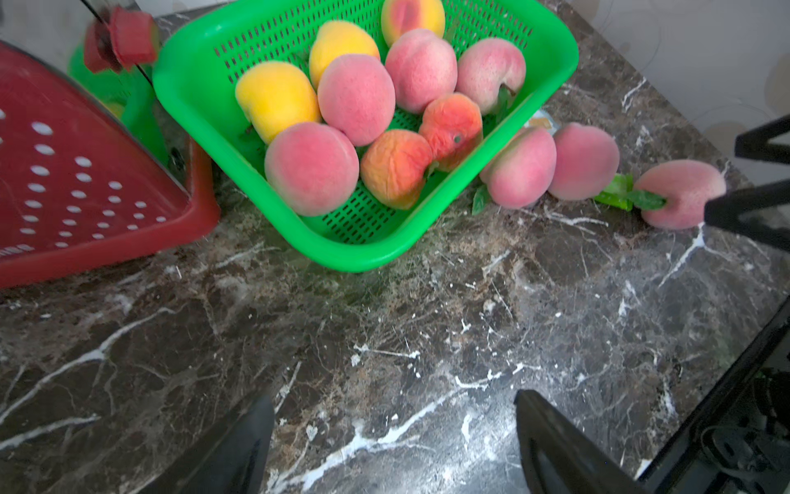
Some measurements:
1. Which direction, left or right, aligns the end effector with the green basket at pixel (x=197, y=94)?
left
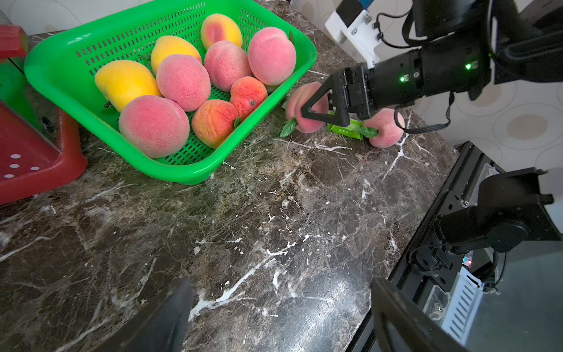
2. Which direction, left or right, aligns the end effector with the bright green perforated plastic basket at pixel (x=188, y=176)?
left
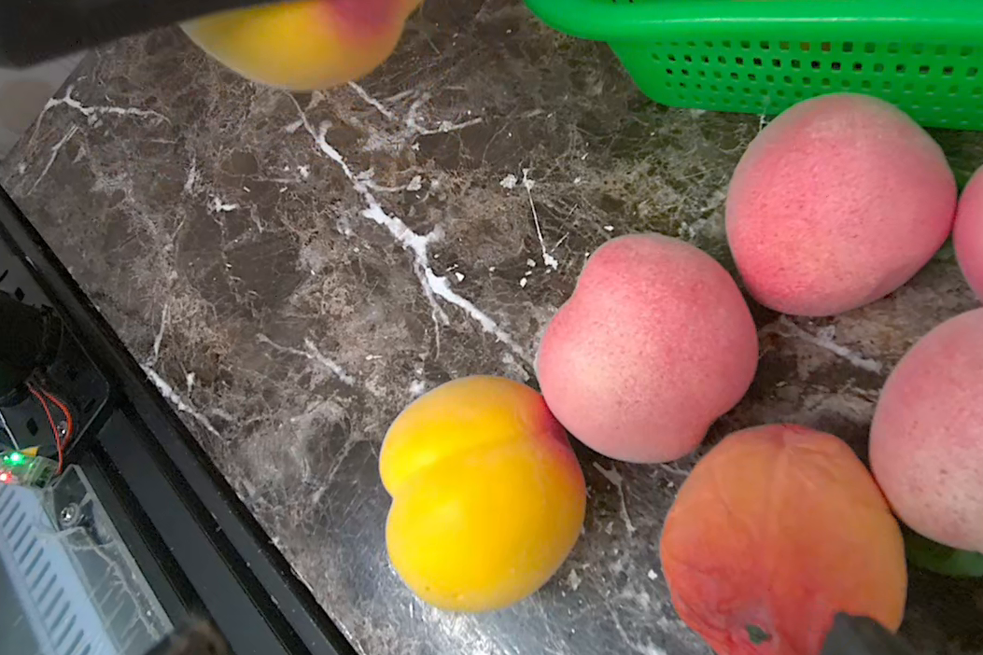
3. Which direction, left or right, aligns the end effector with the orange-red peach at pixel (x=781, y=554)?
right
